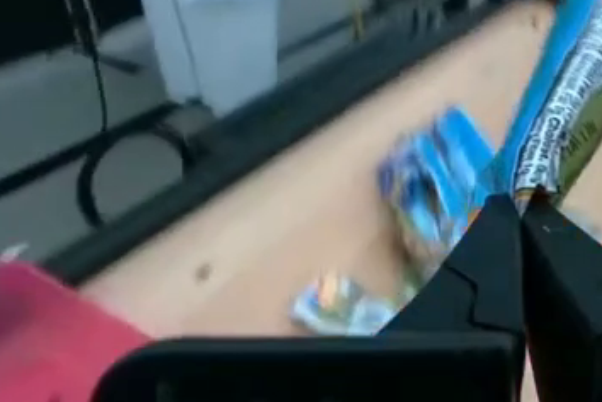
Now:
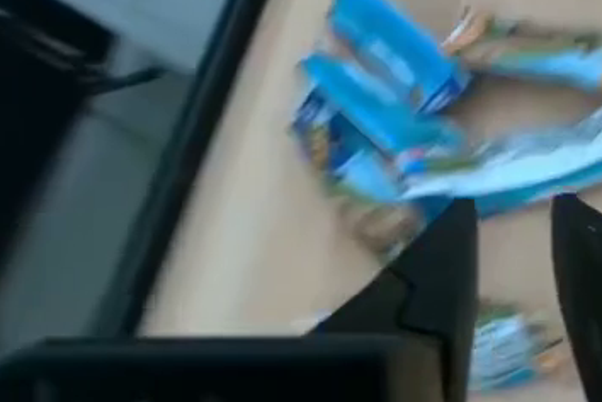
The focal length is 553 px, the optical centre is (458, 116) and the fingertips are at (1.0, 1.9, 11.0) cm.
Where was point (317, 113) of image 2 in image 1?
[407, 167]
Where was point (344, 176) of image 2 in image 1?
[409, 210]
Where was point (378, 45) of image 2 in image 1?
[461, 155]
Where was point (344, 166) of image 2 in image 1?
[411, 207]
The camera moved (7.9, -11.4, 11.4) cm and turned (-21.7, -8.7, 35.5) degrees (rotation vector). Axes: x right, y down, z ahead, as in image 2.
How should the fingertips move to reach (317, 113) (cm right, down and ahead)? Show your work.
In image 1: (407, 167)
Lens distortion: small
Corrected for the turn = (407, 167) rotated by (21.7, 8.7, -35.5) degrees = (462, -38)
Shift in y = -38 − 113 = -151 px
Pixels from centre = -38 − 116 = -154 px
Depth = (focal length × move down − pixels from centre × move ahead) / shift = (553 × (-11.4) − (-154) × 11.4) / (-151) = (-6304.2 − (-1755.6)) / (-151) = -4548.6 / (-151) = 30.1 cm
Right of the camera = (x − centre x) × depth / focal length = (317 − 458) × 30.1 / 553 = -7.7 cm
Down from the camera = (y − centre y) × depth / focal length = (113 − 116) × 30.1 / 553 = -0.2 cm
From the fingertips = (right, down, depth) − fingertips = (-7.7, -0.2, 30.1) − (1.0, 1.9, 11.0) = (-8.7, -2.1, 19.1) cm
If I closed now, would that point be between the fingertips? no
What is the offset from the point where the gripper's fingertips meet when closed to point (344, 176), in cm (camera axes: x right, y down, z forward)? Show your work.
In image 1: (409, 210)
Lens distortion: small
Corrected for the turn = (409, 210) rotated by (21.7, 8.7, -35.5) degrees = (489, -4)
Shift in y = -4 − 176 = -180 px
Pixels from centre = -4 − 116 = -120 px
Depth = (focal length × move down − pixels from centre × move ahead) / shift = (553 × (-11.4) − (-120) × 11.4) / (-180) = (-6304.2 − (-1368)) / (-180) = -4936.2 / (-180) = 27.4 cm
Right of the camera = (x − centre x) × depth / focal length = (344 − 458) × 27.4 / 553 = -5.6 cm
Down from the camera = (y − centre y) × depth / focal length = (176 − 116) × 27.4 / 553 = 3.0 cm
From the fingertips = (right, down, depth) − fingertips = (-5.6, 3.0, 27.4) − (1.0, 1.9, 11.0) = (-6.6, 1.1, 16.4) cm
If I closed now, would that point be between the fingertips? no
